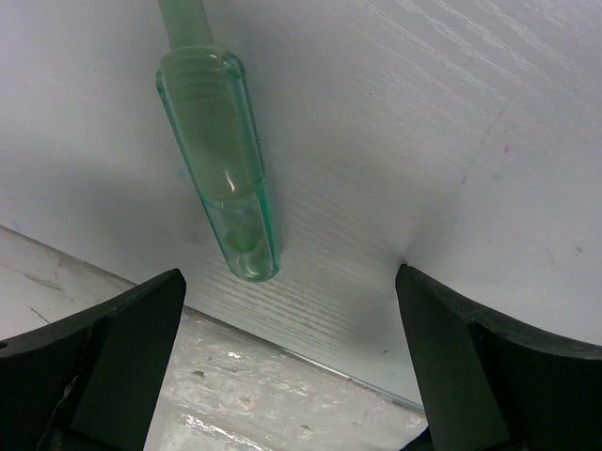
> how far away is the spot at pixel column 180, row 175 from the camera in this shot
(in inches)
It's 5.5 in away.
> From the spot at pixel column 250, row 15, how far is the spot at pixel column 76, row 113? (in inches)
Straight line: 2.9 in.
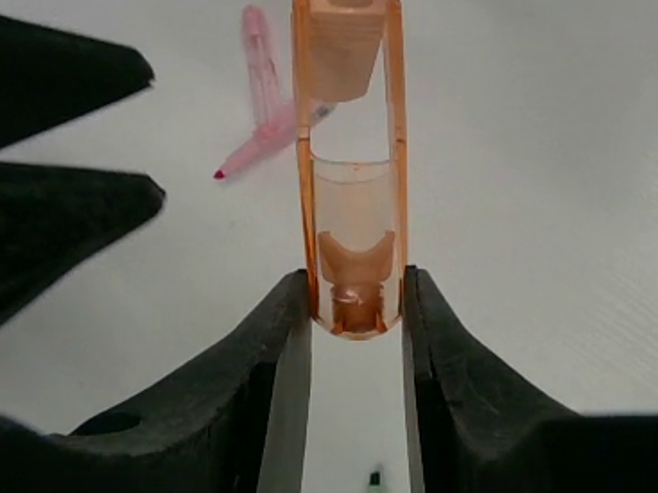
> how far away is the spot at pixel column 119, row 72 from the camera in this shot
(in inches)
It's 8.8 in away.
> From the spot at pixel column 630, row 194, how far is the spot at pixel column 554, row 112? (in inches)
Straight line: 2.2 in.
